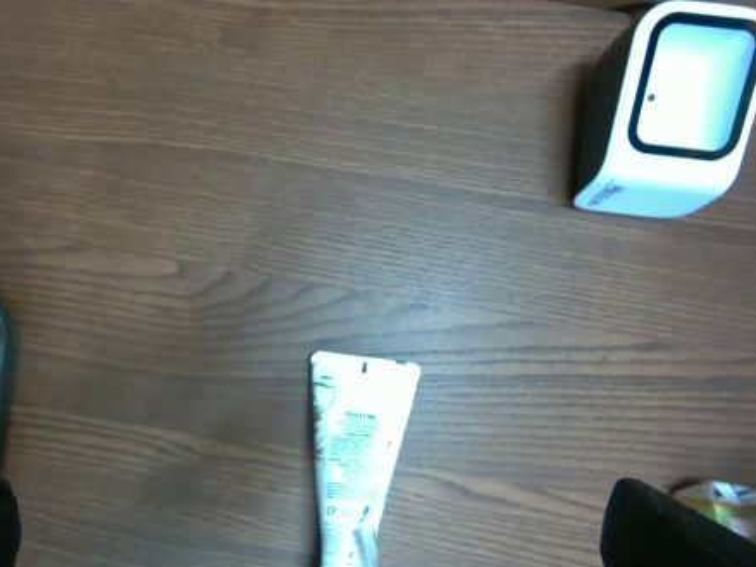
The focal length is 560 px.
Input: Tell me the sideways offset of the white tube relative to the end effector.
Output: Looks like 0.042 metres to the right.
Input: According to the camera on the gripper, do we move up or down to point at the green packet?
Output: I'd say down.
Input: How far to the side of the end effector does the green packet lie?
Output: My estimate is 0.314 metres to the right.
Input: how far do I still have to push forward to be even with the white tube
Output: 0.259 metres ahead.
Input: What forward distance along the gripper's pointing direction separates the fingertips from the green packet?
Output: 0.215 metres from the fingertips.
